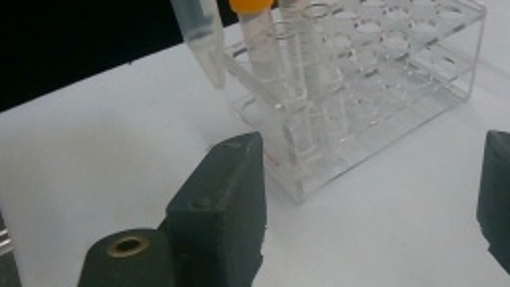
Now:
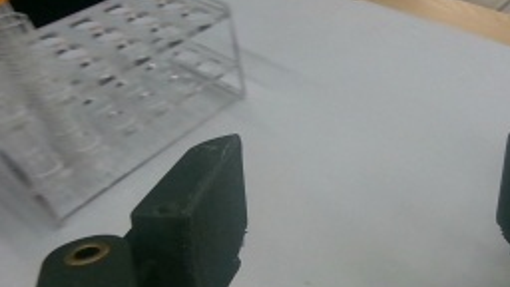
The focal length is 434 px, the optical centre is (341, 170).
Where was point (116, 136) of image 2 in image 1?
[361, 126]
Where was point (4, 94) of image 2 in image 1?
[287, 76]
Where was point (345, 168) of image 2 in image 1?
out of view
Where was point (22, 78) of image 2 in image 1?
[302, 63]
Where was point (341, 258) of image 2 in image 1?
out of view
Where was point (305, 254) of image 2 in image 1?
out of view
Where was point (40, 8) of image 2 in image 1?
out of view
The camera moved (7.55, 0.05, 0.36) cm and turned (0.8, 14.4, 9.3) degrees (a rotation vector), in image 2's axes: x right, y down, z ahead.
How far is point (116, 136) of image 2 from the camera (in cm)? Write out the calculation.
In image 1: (361, 126)
Lens distortion: small
Without the rotation = (361, 126) rotated by (-0.8, -14.4, -9.3) degrees = (244, 138)
Parallax in x = 244 - 116 = 128 px
Pixels from centre = 244 - 341 = -97 px
Depth = (focal length × move right - pixels from centre × move ahead) / parallax = (434 × 7.55 - (-97) × 0.36) / 128 = (3276.7 - (-34.92)) / 128 = 3311.62 / 128 = 25.9 cm
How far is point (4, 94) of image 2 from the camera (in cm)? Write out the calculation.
In image 1: (287, 76)
Lens distortion: small
Without the rotation = (287, 76) rotated by (-0.8, -14.4, -9.3) degrees = (155, 96)
Parallax in x = 155 - 4 = 151 px
Pixels from centre = 155 - 341 = -186 px
Depth = (focal length × move right - pixels from centre × move ahead) / parallax = (434 × 7.55 - (-186) × 0.36) / 151 = (3276.7 - (-66.96)) / 151 = 3343.66 / 151 = 22.1 cm
